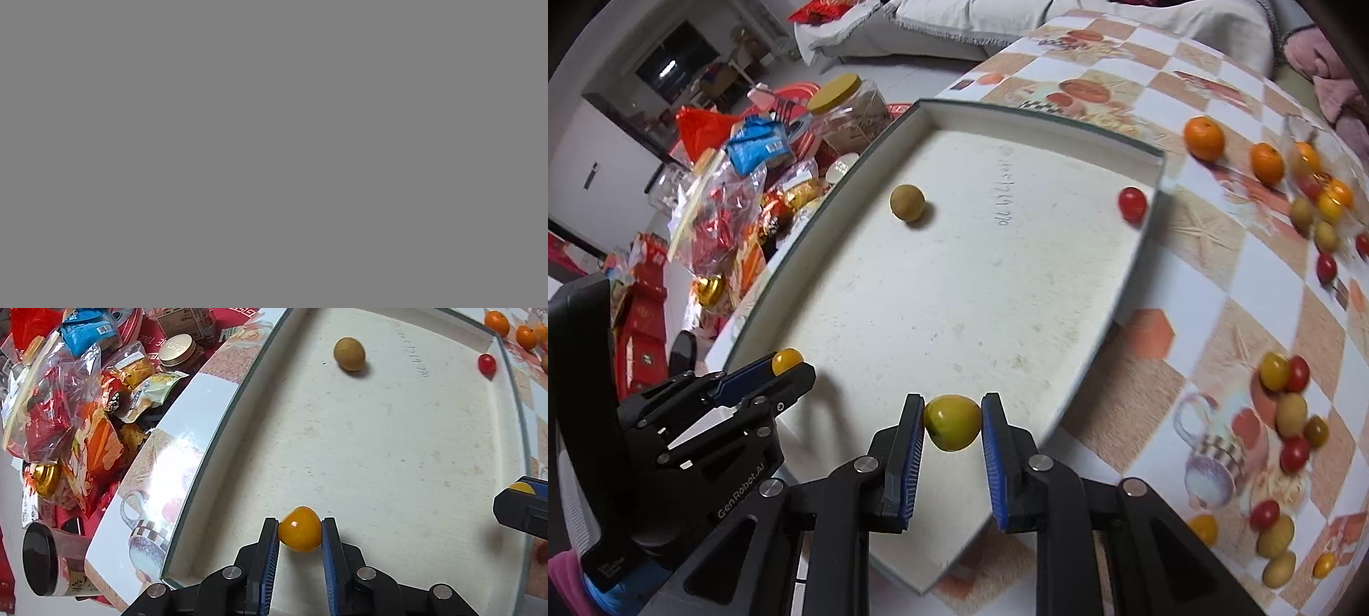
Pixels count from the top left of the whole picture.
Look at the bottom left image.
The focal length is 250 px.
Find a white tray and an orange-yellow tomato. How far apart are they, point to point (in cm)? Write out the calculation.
White tray: at (379, 436), depth ≈ 16.5 cm
Orange-yellow tomato: at (300, 535), depth ≈ 11.0 cm
Difference in the image plane ≈ 7.4 cm
Depth difference = 16.5 - 11.0 = 5.5 cm
Total distance = √(difference in the image plane² + depth difference²) = √(7.4² + 5.5²) = 9.2 cm
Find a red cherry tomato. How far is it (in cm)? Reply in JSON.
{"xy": [486, 364], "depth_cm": 18.3}
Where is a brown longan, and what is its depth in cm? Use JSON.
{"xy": [349, 354], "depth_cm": 17.0}
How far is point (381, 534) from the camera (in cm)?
14.1
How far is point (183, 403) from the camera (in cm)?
18.7
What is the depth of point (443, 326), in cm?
20.6
